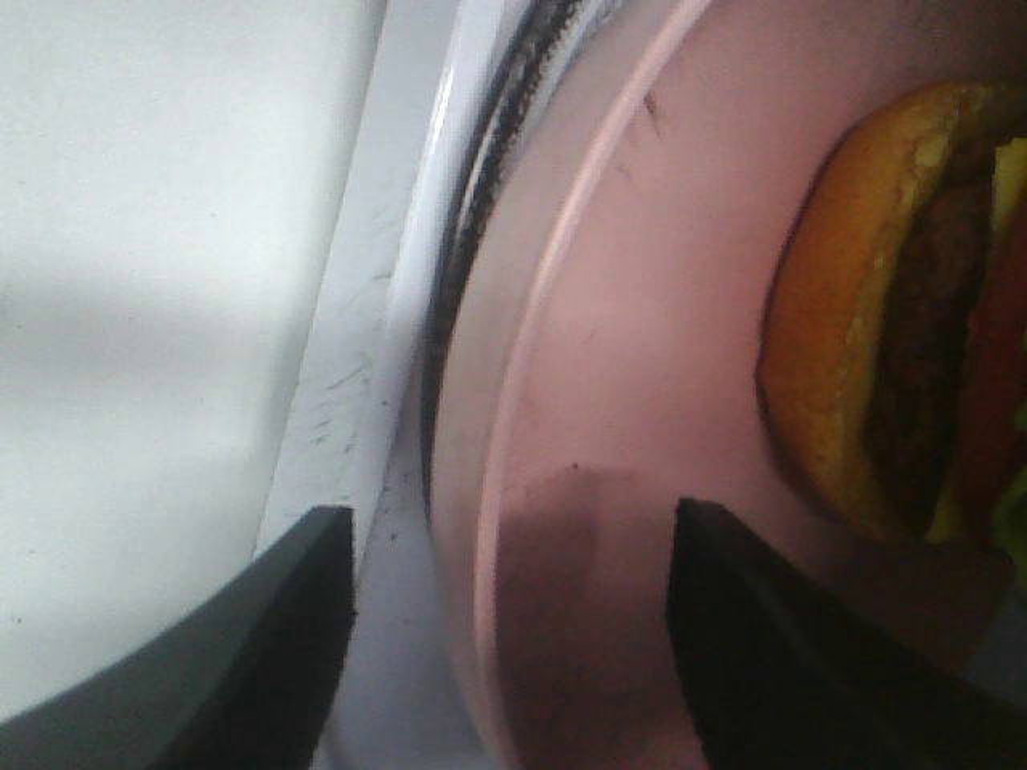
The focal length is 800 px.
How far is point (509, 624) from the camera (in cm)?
14.5
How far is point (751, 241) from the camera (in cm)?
16.7
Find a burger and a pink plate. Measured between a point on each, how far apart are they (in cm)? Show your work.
Burger: pixel (893, 364), depth: about 15.4 cm
Pink plate: pixel (597, 405), depth: about 15.3 cm
Gap in the image plane: about 5.7 cm
Depth gap = 15.4 - 15.3 = 0.1 cm
Distance = sqrt(gap in the image plane^2 + depth gap^2) = sqrt(5.7^2 + 0.1^2) = 5.7 cm
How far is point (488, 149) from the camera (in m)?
0.131
